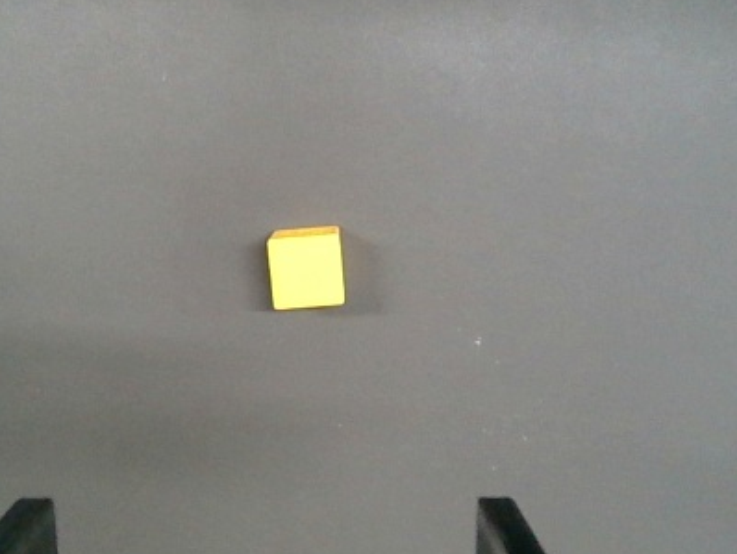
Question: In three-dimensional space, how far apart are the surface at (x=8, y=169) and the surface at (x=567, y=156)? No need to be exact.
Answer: approximately 42 cm

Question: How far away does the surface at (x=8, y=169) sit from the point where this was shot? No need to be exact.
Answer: approximately 52 cm

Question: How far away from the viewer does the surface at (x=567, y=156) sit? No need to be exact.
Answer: approximately 54 cm

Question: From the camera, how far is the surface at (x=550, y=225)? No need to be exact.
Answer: approximately 55 cm

